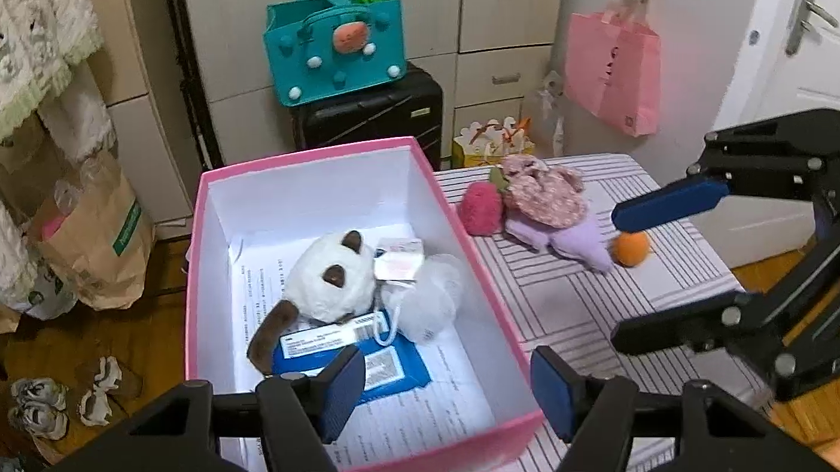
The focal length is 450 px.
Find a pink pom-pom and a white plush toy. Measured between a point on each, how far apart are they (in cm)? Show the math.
Pink pom-pom: pixel (481, 208), depth: about 45.3 cm
White plush toy: pixel (334, 280), depth: about 33.9 cm
Gap in the image plane: about 14.0 cm
Depth gap = 45.3 - 33.9 = 11.4 cm
Distance = sqrt(gap in the image plane^2 + depth gap^2) = sqrt(14.0^2 + 11.4^2) = 18.1 cm
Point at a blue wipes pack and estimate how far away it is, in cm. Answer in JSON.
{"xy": [413, 367], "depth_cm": 34.4}
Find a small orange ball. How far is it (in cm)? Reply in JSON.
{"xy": [631, 248], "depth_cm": 44.5}
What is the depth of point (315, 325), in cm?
35.9
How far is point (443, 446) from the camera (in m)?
0.213
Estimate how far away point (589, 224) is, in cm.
45.5
